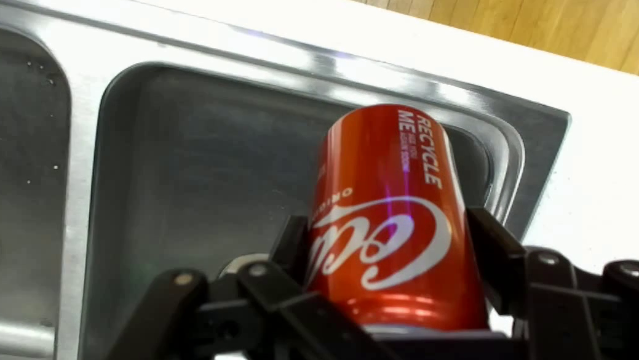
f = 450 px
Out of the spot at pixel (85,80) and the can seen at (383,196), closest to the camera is the can seen at (383,196).
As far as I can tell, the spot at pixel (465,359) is 8.8 cm from the camera.
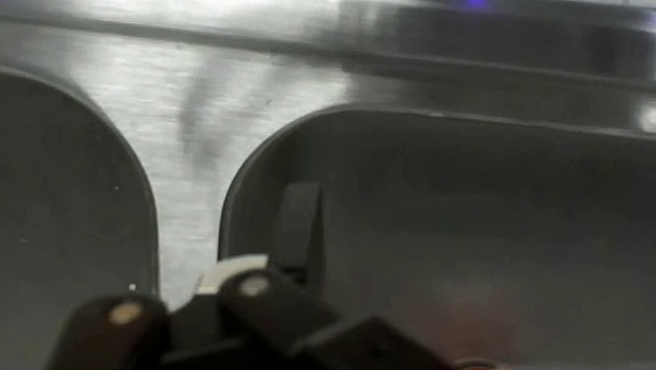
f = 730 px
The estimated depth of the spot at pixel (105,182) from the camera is 39.7 cm.
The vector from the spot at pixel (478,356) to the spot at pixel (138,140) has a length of 24.9 cm.
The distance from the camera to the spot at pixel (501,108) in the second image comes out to 22.1 cm.
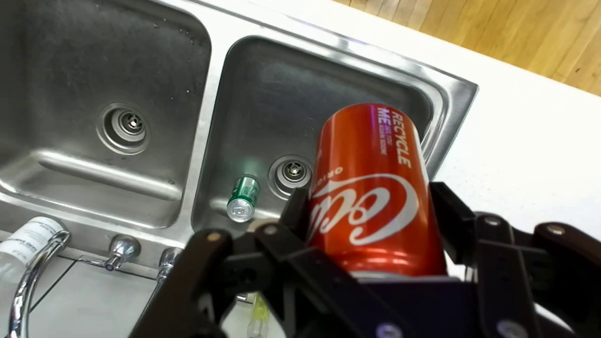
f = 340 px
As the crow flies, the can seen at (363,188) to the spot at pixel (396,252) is 3.0 cm.
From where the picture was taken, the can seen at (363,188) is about 13.7 cm away.
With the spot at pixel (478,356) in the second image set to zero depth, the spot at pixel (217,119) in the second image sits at -17.4 cm.
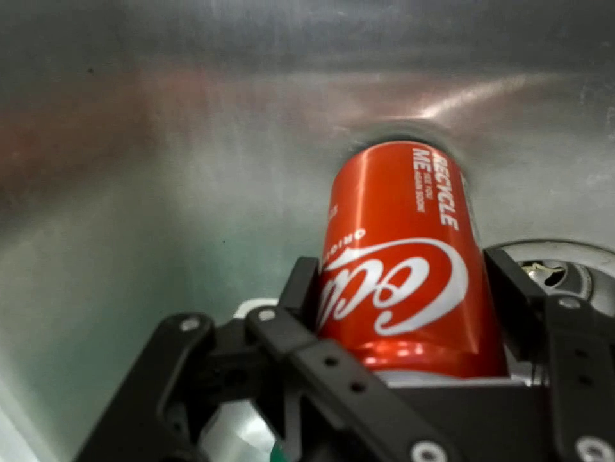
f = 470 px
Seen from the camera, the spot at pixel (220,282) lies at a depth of 24.7 cm.
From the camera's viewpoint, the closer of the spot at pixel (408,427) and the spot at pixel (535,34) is the spot at pixel (408,427).
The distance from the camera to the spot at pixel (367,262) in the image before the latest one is 11.6 cm.
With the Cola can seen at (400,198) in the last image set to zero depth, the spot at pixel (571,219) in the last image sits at 4.0 cm.
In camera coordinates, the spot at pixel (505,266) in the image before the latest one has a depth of 8.9 cm.
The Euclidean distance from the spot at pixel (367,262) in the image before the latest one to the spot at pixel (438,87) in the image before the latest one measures 50.5 cm.
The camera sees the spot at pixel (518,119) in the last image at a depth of 17.3 cm.
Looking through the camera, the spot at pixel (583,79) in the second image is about 21.2 cm away.
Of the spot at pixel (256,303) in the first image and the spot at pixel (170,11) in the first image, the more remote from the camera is the spot at pixel (170,11) in the first image.
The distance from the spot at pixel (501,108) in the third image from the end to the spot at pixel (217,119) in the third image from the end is 9.1 cm.
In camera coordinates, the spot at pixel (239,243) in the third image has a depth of 11.9 cm.
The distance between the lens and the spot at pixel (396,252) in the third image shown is 11.7 cm.
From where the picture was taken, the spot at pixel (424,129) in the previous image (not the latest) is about 60.5 cm away.
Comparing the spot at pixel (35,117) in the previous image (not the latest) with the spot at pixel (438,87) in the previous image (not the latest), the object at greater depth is the spot at pixel (35,117) in the previous image (not the latest).
